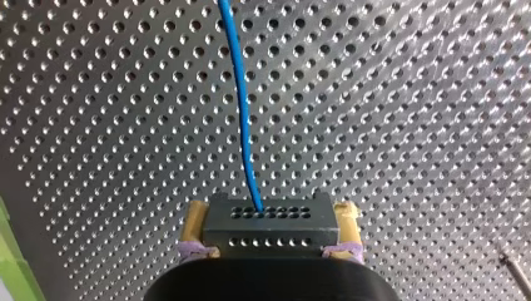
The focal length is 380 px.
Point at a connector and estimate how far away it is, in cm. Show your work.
Pixel: (269, 230)
Edges: (202, 225), (336, 225)
Size in pixels = 336 - 202 = 134 px
Physical size ≈ 4.0 cm
Distance from the camera = focal length * physical size / size in pixels = 380 * 4.0 / 134 = 11.3 cm
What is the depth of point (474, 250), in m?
0.41
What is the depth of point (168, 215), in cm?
39.7
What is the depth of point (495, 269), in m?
0.43
